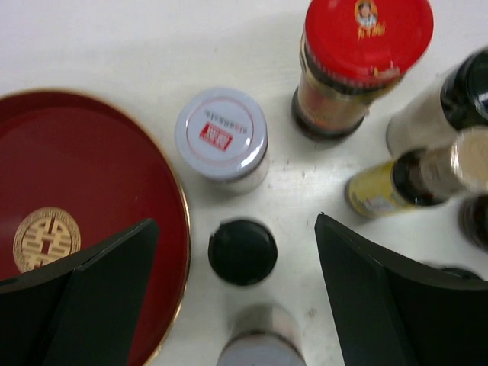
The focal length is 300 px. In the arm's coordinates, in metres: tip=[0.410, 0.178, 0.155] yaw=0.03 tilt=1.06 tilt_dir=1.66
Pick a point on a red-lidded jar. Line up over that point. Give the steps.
Red-lidded jar: pixel (360, 45)
Where the gripper would land: (241, 227)
Gap right in the picture ~ 0.067 m
Gap up in the picture ~ 0.090 m
Picture right, in the arm's axes = (cos(yaw), sin(yaw)) = (cos(0.03), sin(0.03)) = (1.000, 0.030)
Picture up, in the arm's axes = (-sin(yaw), cos(yaw)) = (-0.030, 1.000)
Move = gap right * picture right + gap up * picture up = 0.067 * (1.000, 0.030) + 0.090 * (-0.030, 1.000) = (0.064, 0.092) m
Target = tip + move = (0.410, 0.178) + (0.064, 0.092) = (0.474, 0.270) m
Distance to move = sqrt(0.064**2 + 0.092**2) = 0.112 m
Lined up to begin with (within 0.02 m)? 0.112 >= 0.02, so no
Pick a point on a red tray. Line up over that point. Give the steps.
Red tray: pixel (85, 174)
Where the gripper would land: (241, 227)
Gap right in the picture ~ -0.167 m
Gap up in the picture ~ 0.059 m
Picture right, in the arm's axes = (cos(yaw), sin(yaw)) = (cos(0.03), sin(0.03)) = (1.000, 0.030)
Picture up, in the arm's axes = (-sin(yaw), cos(yaw)) = (-0.030, 1.000)
Move = gap right * picture right + gap up * picture up = -0.167 * (1.000, 0.030) + 0.059 * (-0.030, 1.000) = (-0.169, 0.054) m
Target = tip + move = (0.410, 0.178) + (-0.169, 0.054) = (0.241, 0.232) m
Distance to move = sqrt((-0.169)**2 + 0.054**2) = 0.177 m
Lined up to begin with (within 0.02 m)? 0.177 >= 0.02, so no
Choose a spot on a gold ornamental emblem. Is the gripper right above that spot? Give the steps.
Gold ornamental emblem: pixel (48, 235)
Where the gripper would land: (241, 227)
Gap right in the picture ~ -0.203 m
Gap up in the picture ~ 0.000 m
Picture right, in the arm's axes = (cos(yaw), sin(yaw)) = (cos(0.03), sin(0.03)) = (1.000, 0.030)
Picture up, in the arm's axes = (-sin(yaw), cos(yaw)) = (-0.030, 1.000)
Move = gap right * picture right + gap up * picture up = -0.203 * (1.000, 0.030) + 0.000 * (-0.030, 1.000) = (-0.203, -0.006) m
Target = tip + move = (0.410, 0.178) + (-0.203, -0.006) = (0.207, 0.172) m
Distance to move = sqrt((-0.203)**2 + (-0.006)**2) = 0.203 m
Lined up (within 0.02 m)? 0.203 >= 0.02, so no
